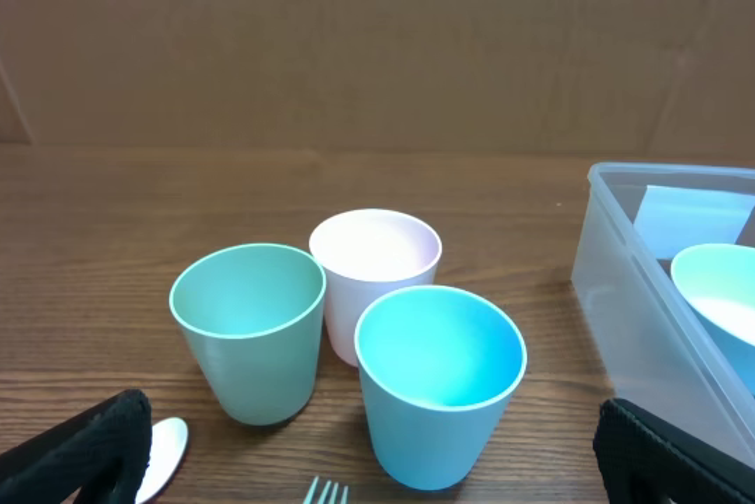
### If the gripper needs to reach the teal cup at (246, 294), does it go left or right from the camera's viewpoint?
left

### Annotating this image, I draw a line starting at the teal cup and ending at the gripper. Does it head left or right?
right

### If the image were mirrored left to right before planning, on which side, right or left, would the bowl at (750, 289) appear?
left

